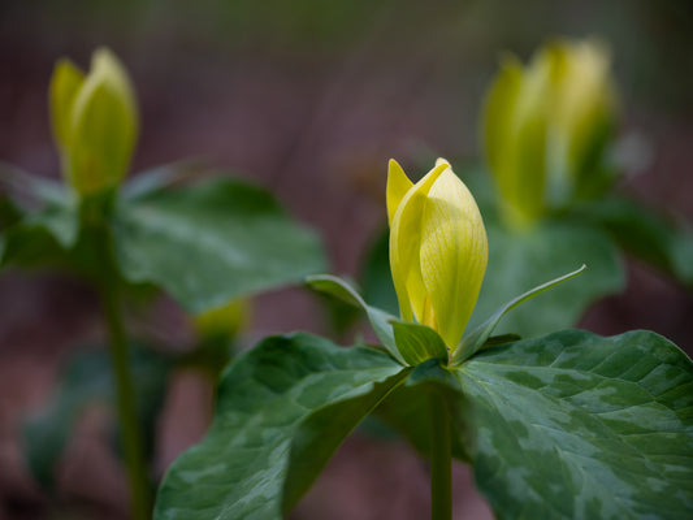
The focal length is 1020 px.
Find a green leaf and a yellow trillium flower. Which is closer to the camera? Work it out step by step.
Green leaf: pixel (212, 243), depth ≈ 30.5 cm
Yellow trillium flower: pixel (436, 248), depth ≈ 22.2 cm
Comparison: 22.2 < 30.5
Closer: yellow trillium flower
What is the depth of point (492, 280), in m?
0.314
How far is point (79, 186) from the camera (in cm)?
30.2
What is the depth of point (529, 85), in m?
0.320
